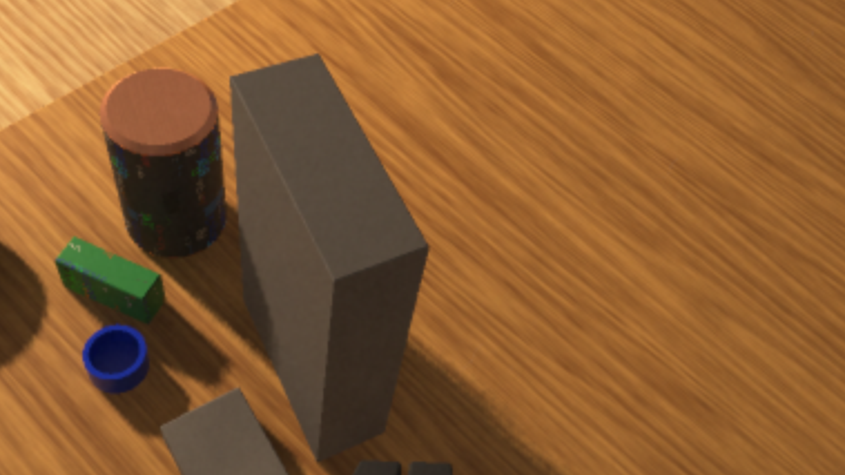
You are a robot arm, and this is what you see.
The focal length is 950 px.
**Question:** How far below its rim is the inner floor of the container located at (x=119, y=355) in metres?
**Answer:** 0.016

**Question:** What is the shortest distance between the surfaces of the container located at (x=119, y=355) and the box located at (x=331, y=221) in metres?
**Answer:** 0.067

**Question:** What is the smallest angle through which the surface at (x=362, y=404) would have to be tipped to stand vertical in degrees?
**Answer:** 0

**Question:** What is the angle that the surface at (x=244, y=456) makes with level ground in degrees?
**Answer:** 0

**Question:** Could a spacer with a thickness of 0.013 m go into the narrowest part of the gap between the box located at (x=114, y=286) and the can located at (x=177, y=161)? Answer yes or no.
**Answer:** Yes

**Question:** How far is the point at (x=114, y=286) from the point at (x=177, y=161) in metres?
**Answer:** 0.094

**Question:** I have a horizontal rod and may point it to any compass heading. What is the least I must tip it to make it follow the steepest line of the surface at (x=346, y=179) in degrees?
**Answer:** 0

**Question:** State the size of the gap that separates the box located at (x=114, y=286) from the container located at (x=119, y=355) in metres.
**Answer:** 0.014

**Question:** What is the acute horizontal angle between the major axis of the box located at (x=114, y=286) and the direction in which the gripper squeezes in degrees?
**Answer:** 20

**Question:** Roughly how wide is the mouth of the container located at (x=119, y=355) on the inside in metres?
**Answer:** 0.029

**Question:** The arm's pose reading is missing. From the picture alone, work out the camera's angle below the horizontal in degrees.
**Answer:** 57

